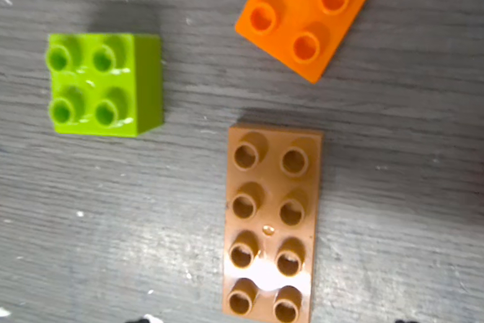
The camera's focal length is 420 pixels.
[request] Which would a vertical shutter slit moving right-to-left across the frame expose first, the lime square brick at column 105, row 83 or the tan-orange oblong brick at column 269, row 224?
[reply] the tan-orange oblong brick
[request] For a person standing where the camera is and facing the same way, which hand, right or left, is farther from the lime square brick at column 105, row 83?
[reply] right
